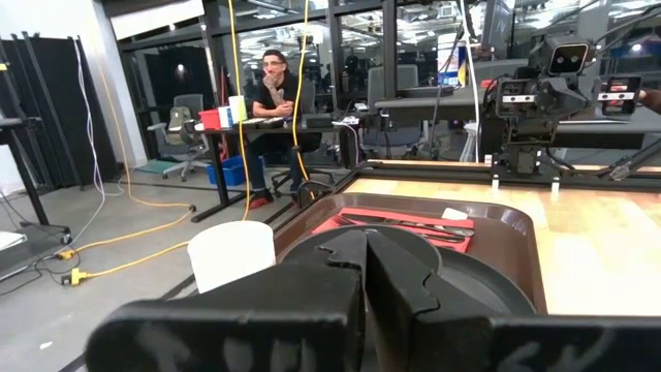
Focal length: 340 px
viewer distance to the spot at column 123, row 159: 449.7 centimeters
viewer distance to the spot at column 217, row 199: 332.2 centimeters
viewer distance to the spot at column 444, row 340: 5.3 centimeters
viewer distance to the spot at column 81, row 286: 202.3 centimeters
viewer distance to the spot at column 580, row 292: 36.4 centimeters
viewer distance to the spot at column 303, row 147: 237.9 centimeters
